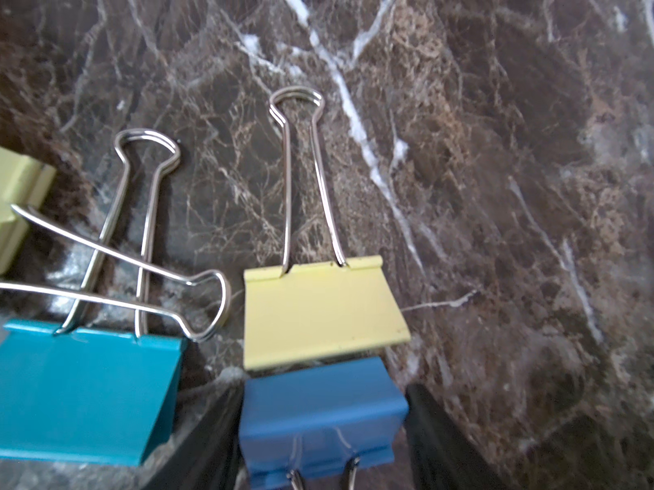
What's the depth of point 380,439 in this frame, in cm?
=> 8.7 cm
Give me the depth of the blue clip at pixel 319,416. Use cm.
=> 7.9 cm
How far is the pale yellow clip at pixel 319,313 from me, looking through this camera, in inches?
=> 3.6 in
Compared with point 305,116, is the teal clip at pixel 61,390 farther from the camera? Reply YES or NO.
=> NO
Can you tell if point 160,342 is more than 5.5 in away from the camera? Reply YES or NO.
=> NO
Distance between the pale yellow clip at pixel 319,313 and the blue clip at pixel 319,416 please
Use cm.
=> 2.8 cm
